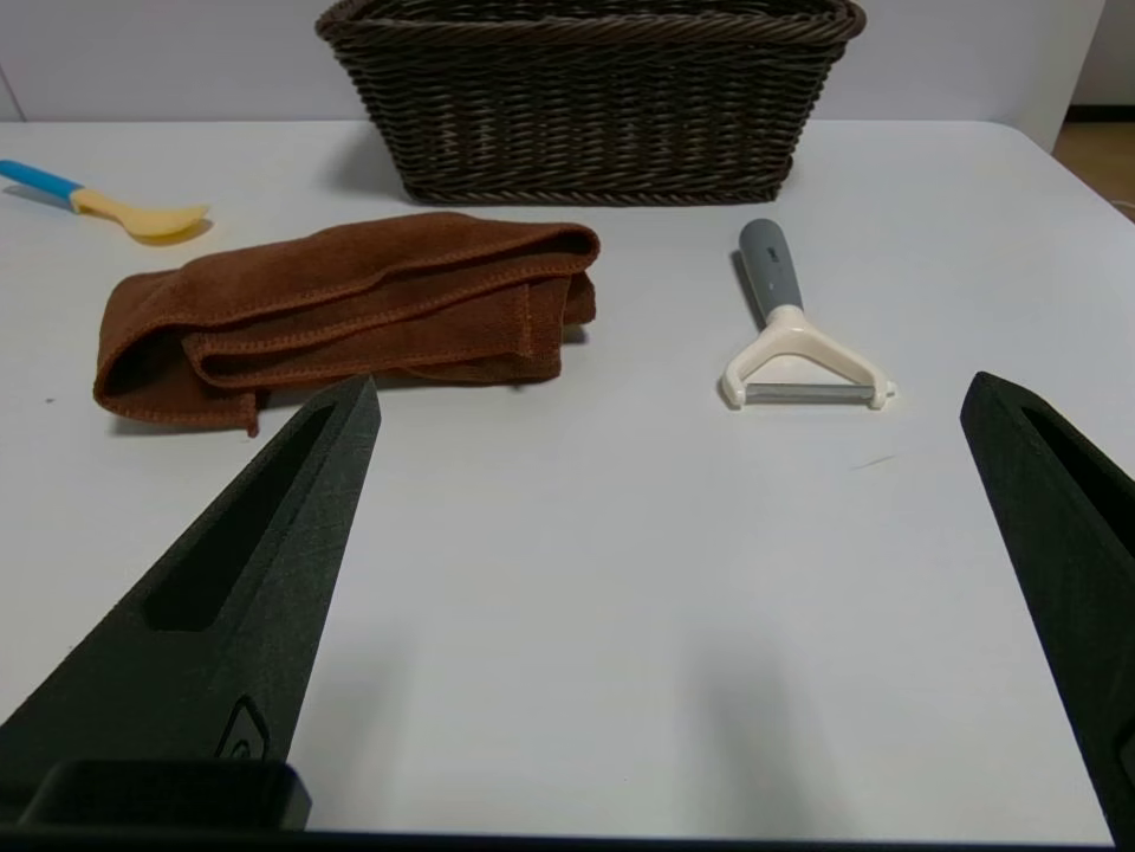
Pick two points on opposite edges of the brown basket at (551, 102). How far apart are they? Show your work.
Physical span ~ 25.4 cm
Edges: (364, 102), (814, 102)
Apparent span = 814 - 364 = 450 px
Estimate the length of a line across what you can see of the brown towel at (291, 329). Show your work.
Physical span ~ 18.6 cm
Edges: (98, 366), (585, 275)
Apparent span = sqrt((585 - 98)**2 + (366 - 275)**2) = 495 px
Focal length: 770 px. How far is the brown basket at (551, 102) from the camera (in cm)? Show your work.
Distance from the camera = focal length * physical span / apparent span = 770 * 25.4 / 450 = 43.5 cm
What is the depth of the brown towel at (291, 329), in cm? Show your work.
Distance from the camera = focal length * physical span / apparent span = 770 * 18.6 / 495 = 28.9 cm
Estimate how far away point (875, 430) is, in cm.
30.6
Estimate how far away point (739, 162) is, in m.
0.458
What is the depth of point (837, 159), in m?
0.543
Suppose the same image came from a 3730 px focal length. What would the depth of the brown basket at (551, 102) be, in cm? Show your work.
Distance from the camera = focal length * physical span / apparent span = 3730 * 25.4 / 450 = 210.5 cm
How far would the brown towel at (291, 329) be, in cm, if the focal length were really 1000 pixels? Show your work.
Distance from the camera = focal length * physical span / apparent span = 1000 * 18.6 / 495 = 37.6 cm
